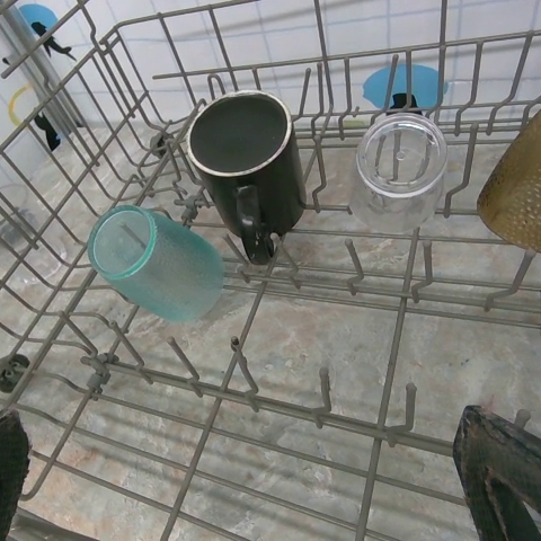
<question>After rotating the image 360 degrees, does the teal cup at x=154, y=262 appear to the left of the black mug at x=242, y=140?</question>
<answer>Yes</answer>
<question>Moving the teal cup at x=154, y=262 which way, right or left, would make it more off-centre in the picture?</question>
<answer>Left</answer>
<question>Sweeping your eyes across this photo in one direction, from which side, left or right, should you start so that the black mug at x=242, y=140 is seen before the amber tumbler at x=533, y=197?</question>
<answer>Left</answer>
<question>With y growing downward, would a filter keeping objects whose y is smaller than the y of the teal cup at x=154, y=262 keep the black mug at x=242, y=140?</question>
<answer>Yes</answer>
<question>Would shifting the gripper to the left, as the camera sees it, shrink its sideways misalignment with the amber tumbler at x=533, y=197?</question>
<answer>No</answer>
